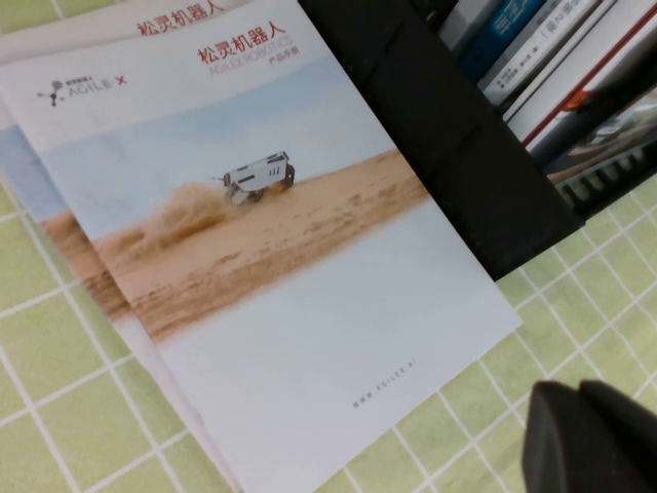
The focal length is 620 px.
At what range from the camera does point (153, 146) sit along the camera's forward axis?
375 millimetres

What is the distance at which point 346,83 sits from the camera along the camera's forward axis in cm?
45.3

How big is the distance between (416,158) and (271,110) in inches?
4.25

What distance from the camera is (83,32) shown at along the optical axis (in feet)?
1.276

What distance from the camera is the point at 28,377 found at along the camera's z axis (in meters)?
0.304

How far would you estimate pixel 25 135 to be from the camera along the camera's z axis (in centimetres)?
34.9

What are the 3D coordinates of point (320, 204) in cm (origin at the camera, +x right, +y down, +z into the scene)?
(0.0, -3.2, 40.4)

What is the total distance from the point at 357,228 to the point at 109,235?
155mm

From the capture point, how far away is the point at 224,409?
0.328 m

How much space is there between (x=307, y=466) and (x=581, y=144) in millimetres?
241

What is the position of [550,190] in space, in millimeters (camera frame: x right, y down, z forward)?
(134, -37, 364)

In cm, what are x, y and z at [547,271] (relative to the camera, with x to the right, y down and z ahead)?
(17.2, 1.3, 47.1)

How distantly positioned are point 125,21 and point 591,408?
39.0cm

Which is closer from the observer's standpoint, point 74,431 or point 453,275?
point 74,431

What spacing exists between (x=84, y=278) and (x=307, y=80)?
8.29 inches

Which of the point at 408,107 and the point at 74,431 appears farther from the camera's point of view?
the point at 408,107

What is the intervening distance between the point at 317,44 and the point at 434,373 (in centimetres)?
25.0

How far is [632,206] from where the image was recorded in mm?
544

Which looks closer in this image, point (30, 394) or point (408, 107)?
point (30, 394)

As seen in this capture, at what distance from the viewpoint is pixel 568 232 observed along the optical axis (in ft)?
1.205

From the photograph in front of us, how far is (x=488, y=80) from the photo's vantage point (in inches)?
17.08
